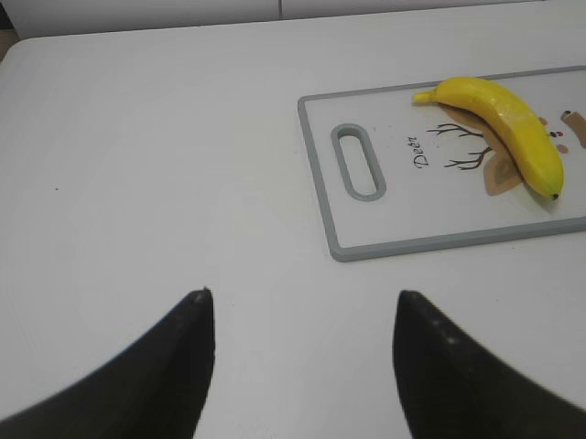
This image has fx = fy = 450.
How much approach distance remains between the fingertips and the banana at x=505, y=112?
14.2 in along the approach axis.
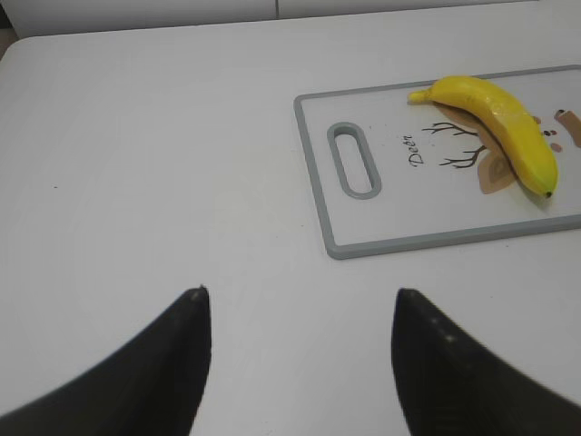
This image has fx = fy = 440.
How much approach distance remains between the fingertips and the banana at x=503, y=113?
14.1 in along the approach axis.
